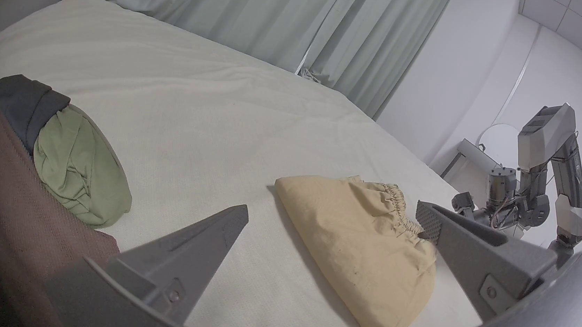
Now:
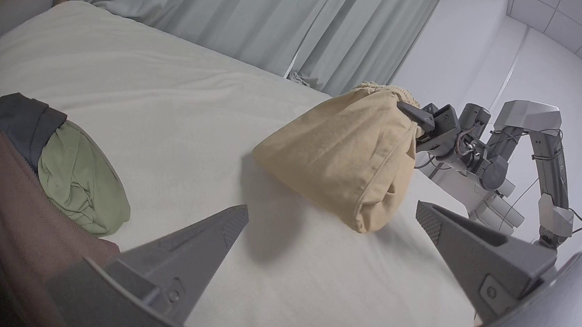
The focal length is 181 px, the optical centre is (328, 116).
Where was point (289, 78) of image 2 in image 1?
[300, 74]
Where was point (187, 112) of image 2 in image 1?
[197, 101]
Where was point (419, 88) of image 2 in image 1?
[432, 88]
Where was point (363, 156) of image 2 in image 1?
moved
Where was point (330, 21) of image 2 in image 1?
[342, 17]
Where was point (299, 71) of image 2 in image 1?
[310, 68]
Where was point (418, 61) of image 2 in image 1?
[430, 59]
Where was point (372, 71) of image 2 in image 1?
[383, 69]
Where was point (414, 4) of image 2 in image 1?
[425, 1]
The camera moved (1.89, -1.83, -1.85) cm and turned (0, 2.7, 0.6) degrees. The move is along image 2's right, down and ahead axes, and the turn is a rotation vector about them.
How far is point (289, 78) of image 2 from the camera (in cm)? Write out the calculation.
Same point in image 1: (300, 74)
Lens distortion: small
Without the rotation = (300, 74) rotated by (0, -2.7, -0.6) degrees = (291, 74)
Disparity in y = 74 - 78 = -4 px, too small to triangulate
Depth by eye ≈ 138.2 cm
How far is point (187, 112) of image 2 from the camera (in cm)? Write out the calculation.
Same point in image 1: (197, 101)
Lens distortion: too large to triangulate
Depth by eye ≈ 33.3 cm
